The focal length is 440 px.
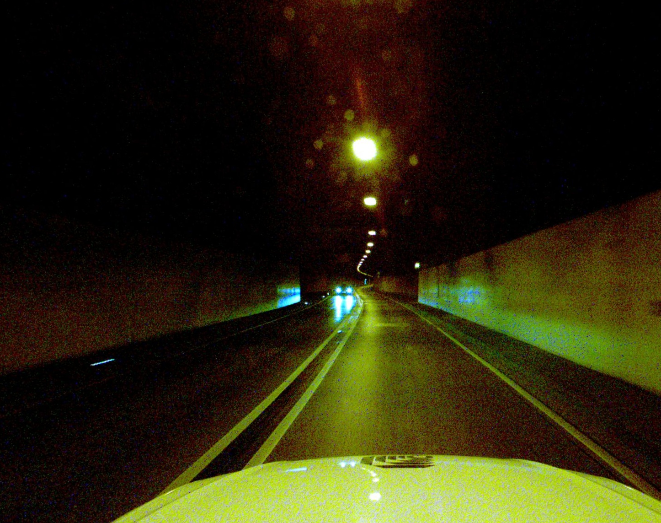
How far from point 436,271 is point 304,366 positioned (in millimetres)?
20012

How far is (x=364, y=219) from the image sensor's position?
24.9 m

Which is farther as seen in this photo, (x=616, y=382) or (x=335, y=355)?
(x=335, y=355)

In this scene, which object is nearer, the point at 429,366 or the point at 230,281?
the point at 429,366

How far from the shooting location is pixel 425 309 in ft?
80.8

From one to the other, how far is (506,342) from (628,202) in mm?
5013

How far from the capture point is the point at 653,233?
5290mm

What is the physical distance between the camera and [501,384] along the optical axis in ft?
20.6

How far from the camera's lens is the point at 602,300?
6520 mm

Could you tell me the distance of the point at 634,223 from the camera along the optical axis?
573 centimetres

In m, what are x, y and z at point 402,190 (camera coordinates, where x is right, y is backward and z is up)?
(2.70, -15.90, 2.51)

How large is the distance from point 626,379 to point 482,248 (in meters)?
9.59

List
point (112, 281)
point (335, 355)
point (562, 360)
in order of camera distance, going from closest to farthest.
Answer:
1. point (562, 360)
2. point (335, 355)
3. point (112, 281)

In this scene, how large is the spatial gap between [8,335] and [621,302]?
9660mm

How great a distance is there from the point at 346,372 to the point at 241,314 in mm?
12895

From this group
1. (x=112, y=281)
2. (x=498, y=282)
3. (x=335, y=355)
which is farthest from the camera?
(x=498, y=282)

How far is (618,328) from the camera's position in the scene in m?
6.08

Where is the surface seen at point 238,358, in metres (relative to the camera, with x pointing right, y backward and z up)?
(-1.84, -9.52, -2.02)

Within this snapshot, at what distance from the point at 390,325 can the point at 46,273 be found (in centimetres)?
1057

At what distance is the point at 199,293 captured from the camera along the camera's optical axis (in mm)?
15561

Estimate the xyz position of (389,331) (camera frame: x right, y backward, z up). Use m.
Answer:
(1.96, -14.01, -2.23)

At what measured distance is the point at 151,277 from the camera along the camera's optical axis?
1250cm

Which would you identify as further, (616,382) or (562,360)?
(562,360)
